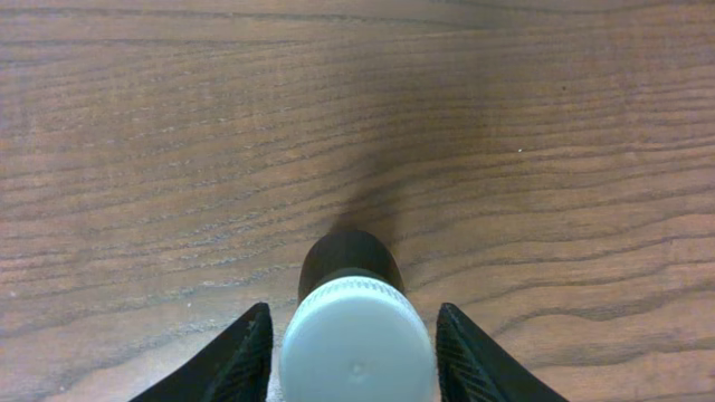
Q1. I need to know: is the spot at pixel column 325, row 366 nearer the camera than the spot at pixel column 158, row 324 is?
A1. yes

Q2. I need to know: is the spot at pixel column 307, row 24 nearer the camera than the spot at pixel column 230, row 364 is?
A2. no

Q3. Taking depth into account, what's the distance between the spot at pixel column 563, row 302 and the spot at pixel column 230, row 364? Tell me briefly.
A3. I'd say 16.9 cm.

